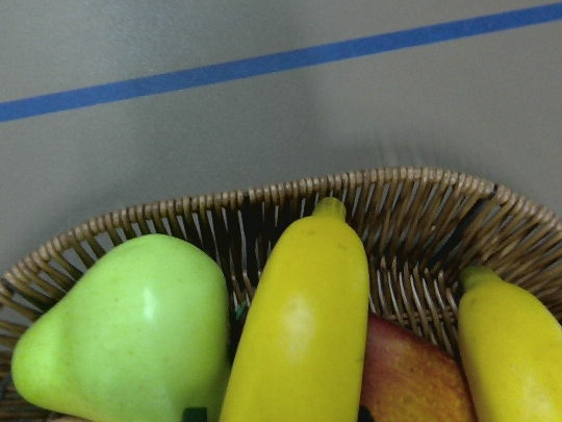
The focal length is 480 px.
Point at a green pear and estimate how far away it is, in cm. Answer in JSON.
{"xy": [132, 346], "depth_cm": 16.8}
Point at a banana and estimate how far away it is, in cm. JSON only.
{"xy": [297, 372], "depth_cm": 13.4}
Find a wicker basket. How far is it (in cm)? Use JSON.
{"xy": [424, 221], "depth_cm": 22.4}
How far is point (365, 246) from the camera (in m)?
0.232
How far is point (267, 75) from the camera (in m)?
0.272
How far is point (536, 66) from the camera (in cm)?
27.9
